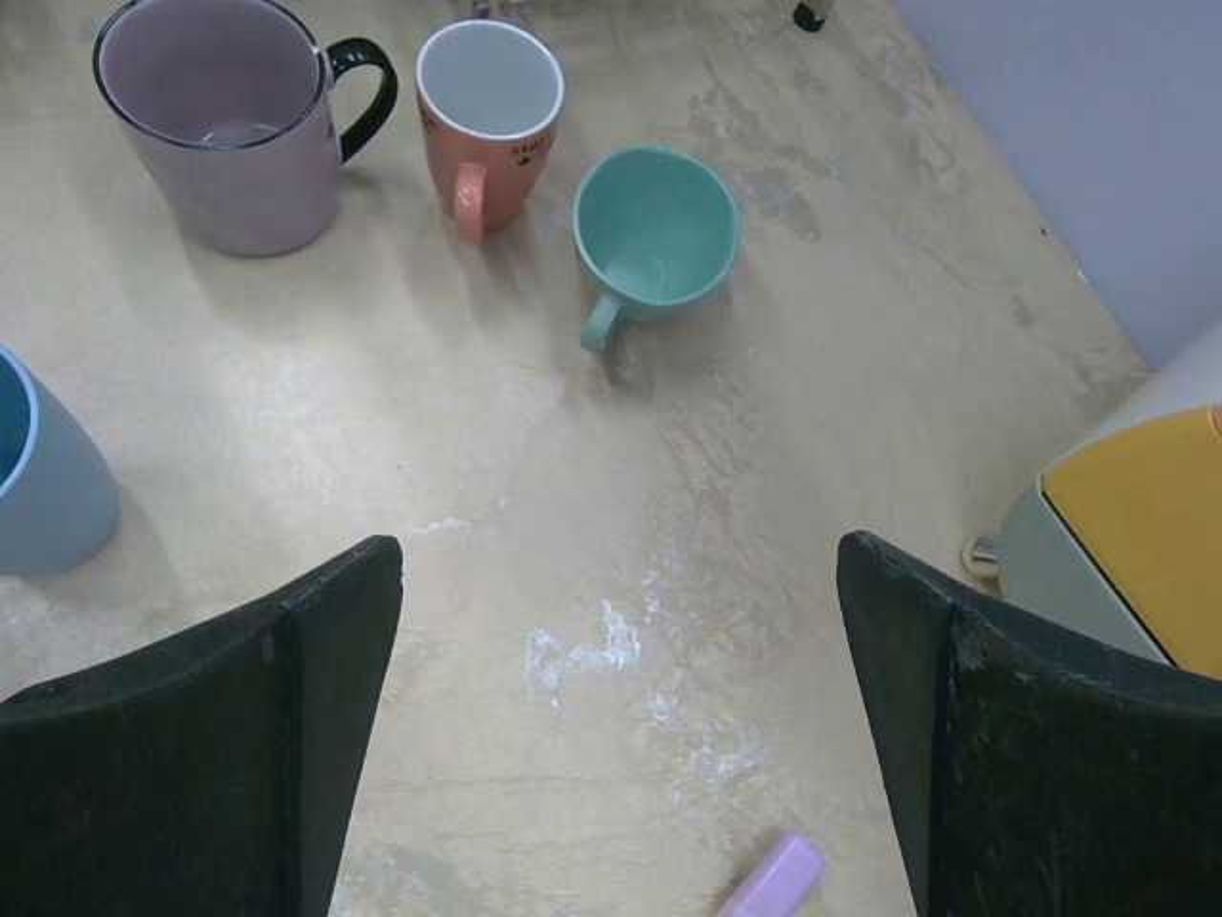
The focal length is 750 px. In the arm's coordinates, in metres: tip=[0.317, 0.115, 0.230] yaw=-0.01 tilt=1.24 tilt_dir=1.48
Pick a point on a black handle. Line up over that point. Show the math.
Black handle: at (354, 52)
Spot straight below the gripper: (516, 654)
Gap right in the image ≈ -0.095 m
Gap up in the image ≈ 0.260 m
Image right, in the arm's axes = (cos(yaw), sin(yaw)) = (cos(-0.01), sin(-0.01)) = (1.000, -0.010)
Image up, in the arm's axes = (-sin(yaw), cos(yaw)) = (0.010, 1.000)
Move = gap right · image right + gap up · image up = -0.095 · (1.000, -0.010) + 0.260 · (0.010, 1.000) = (-0.092, 0.261) m
Goal = tip + move = (0.317, 0.115) + (-0.092, 0.261) = (0.225, 0.376) m
Distance to move = √((-0.092)² + 0.261²) = 0.277 m
Already lined up (within 0.02 m)? 0.277 ≥ 0.02, so no
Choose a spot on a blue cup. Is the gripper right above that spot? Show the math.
Blue cup: at (58, 486)
Spot straight below the gripper: (516, 654)
Gap right in the image ≈ -0.169 m
Gap up in the image ≈ 0.046 m
Image right, in the arm's axes = (cos(yaw), sin(yaw)) = (cos(-0.01), sin(-0.01)) = (1.000, -0.010)
Image up, in the arm's axes = (-sin(yaw), cos(yaw)) = (0.010, 1.000)
Move = gap right · image right + gap up · image up = -0.169 · (1.000, -0.010) + 0.046 · (0.010, 1.000) = (-0.169, 0.048) m
Goal = tip + move = (0.317, 0.115) + (-0.169, 0.048) = (0.148, 0.163) m
Distance to move = √((-0.169)² + 0.048²) = 0.176 m
Lined up (within 0.02 m)? 0.176 ≥ 0.02, so no
